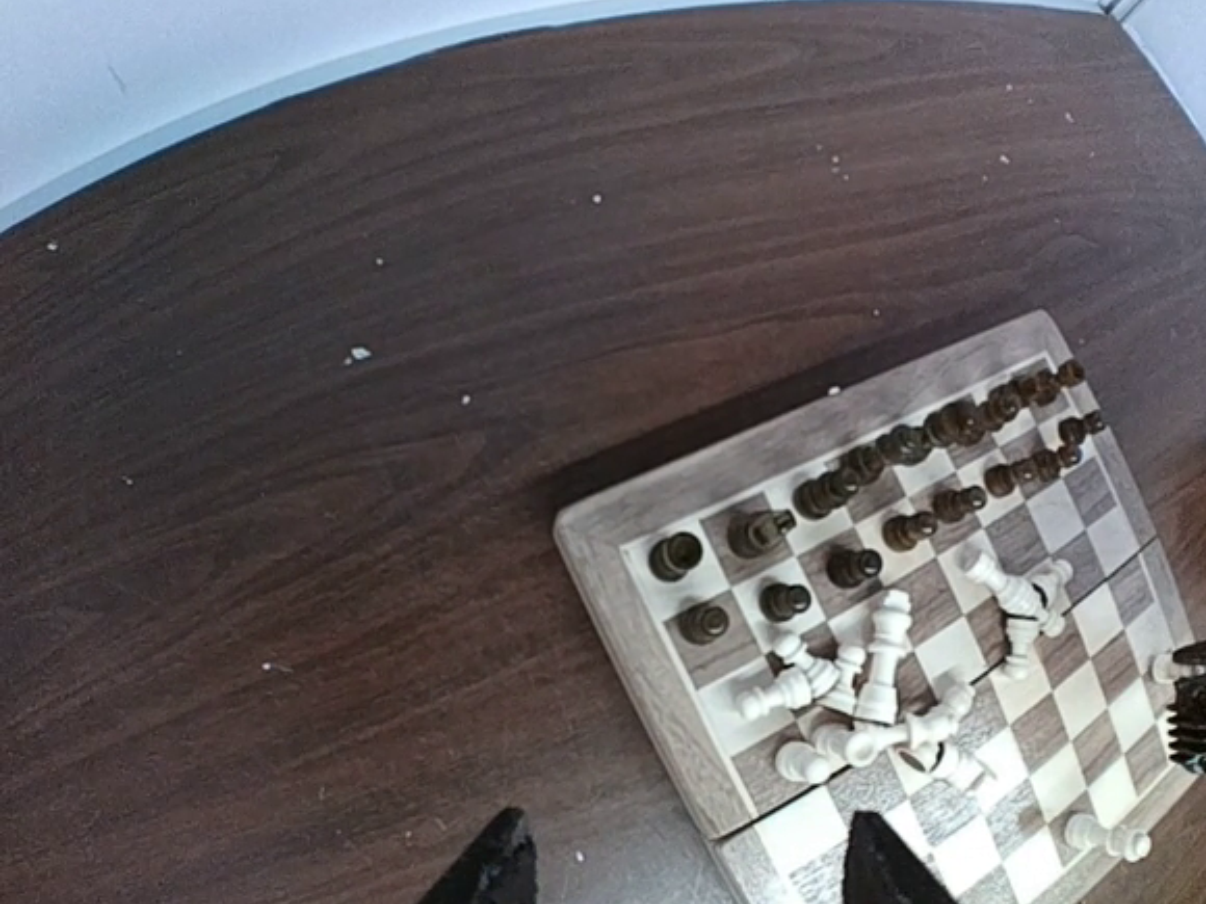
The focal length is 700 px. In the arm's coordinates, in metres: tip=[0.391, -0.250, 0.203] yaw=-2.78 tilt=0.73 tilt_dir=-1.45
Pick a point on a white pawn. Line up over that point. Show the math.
White pawn: at (1125, 842)
Spot straight below the gripper: (594, 736)
Offset right in the picture ≈ 0.227 m
Offset up in the picture ≈ -0.061 m
Picture right, in the arm's axes = (cos(yaw), sin(yaw)) = (cos(-2.78), sin(-2.78)) = (-0.935, -0.354)
Picture up, in the arm's axes = (-sin(yaw), cos(yaw)) = (0.354, -0.935)
Move = offset right × picture right + offset up × picture up = 0.227 × (-0.935, -0.354) + (-0.061) × (0.354, -0.935) = (-0.234, -0.023) m
New position = tip + move = (0.391, -0.250) + (-0.234, -0.023) = (0.157, -0.273) m
Distance to move = √((-0.234)² + (-0.023)²) = 0.235 m
Lined up before the move (within 0.02 m)? 0.235 ≥ 0.02, so no
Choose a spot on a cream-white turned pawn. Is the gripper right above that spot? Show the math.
Cream-white turned pawn: at (801, 763)
Spot straight below the gripper: (594, 736)
Offset right in the picture ≈ 0.078 m
Offset up in the picture ≈ -0.009 m
Picture right, in the arm's axes = (cos(yaw), sin(yaw)) = (cos(-2.78), sin(-2.78)) = (-0.935, -0.354)
Picture up, in the arm's axes = (-sin(yaw), cos(yaw)) = (0.354, -0.935)
Move = offset right × picture right + offset up × picture up = 0.078 × (-0.935, -0.354) + (-0.009) × (0.354, -0.935) = (-0.076, -0.019) m
New position = tip + move = (0.391, -0.250) + (-0.076, -0.019) = (0.315, -0.269) m
Distance to move = √((-0.076)² + (-0.019)²) = 0.078 m
Lined up (within 0.02 m)? 0.078 ≥ 0.02, so no
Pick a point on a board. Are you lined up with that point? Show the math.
Board: at (1069, 738)
Spot straight below the gripper: (594, 736)
Offset right in the picture ≈ 0.227 m
Offset up in the picture ≈ -0.014 m
Picture right, in the arm's axes = (cos(yaw), sin(yaw)) = (cos(-2.78), sin(-2.78)) = (-0.935, -0.354)
Picture up, in the arm's axes = (-sin(yaw), cos(yaw)) = (0.354, -0.935)
Move = offset right × picture right + offset up × picture up = 0.227 × (-0.935, -0.354) + (-0.014) × (0.354, -0.935) = (-0.217, -0.067) m
New position = tip + move = (0.391, -0.250) + (-0.217, -0.067) = (0.174, -0.317) m
Distance to move = √((-0.217)² + (-0.067)²) = 0.227 m
Lined up (within 0.02 m)? 0.227 ≥ 0.02, so no
